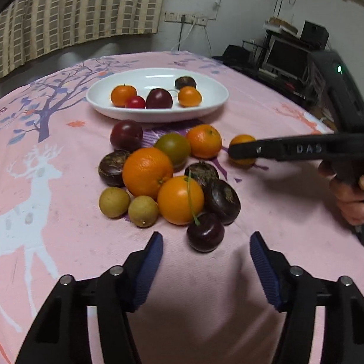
the dark cherry near (205,233) width, estimated:
2.9cm.
the greenish tangerine near (174,148) z distance from camera:
17.2cm.
deeper object, the dark cherry near (205,233) vs the white oval plate near (208,110):
The white oval plate.
distance between the greenish tangerine near (174,148) and the white oval plate near (208,110):
10.3cm.
